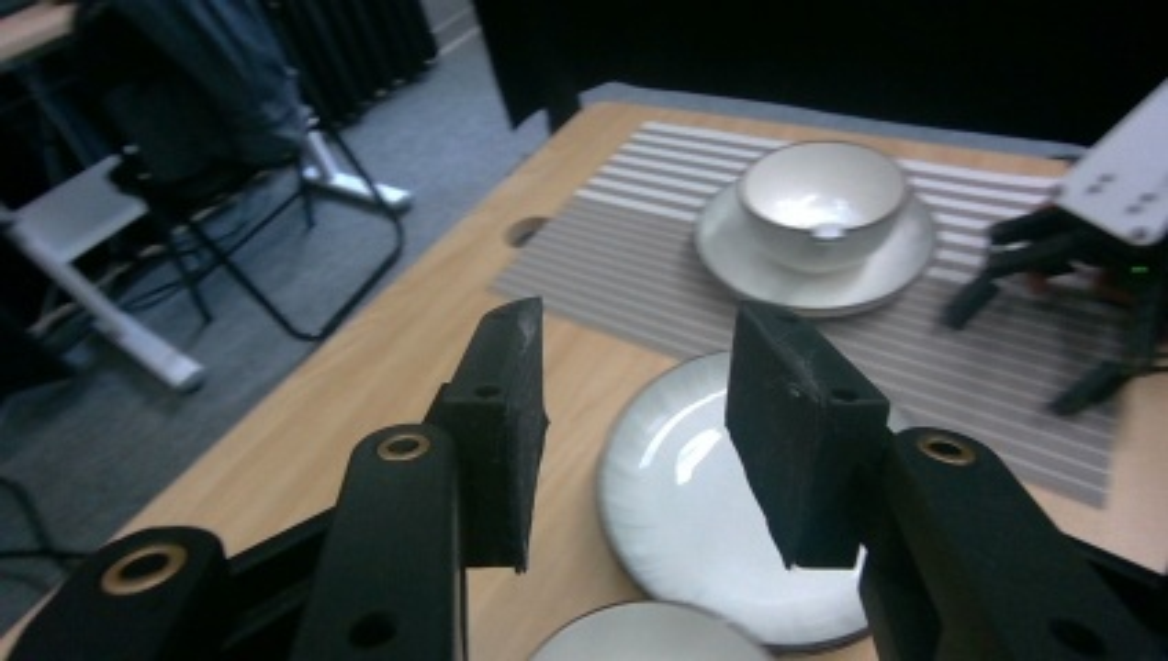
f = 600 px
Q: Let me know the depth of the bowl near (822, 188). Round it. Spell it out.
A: Forty-seven centimetres
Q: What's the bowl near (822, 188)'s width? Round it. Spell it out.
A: Twelve centimetres
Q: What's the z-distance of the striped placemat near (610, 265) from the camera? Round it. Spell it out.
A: Fifty-three centimetres
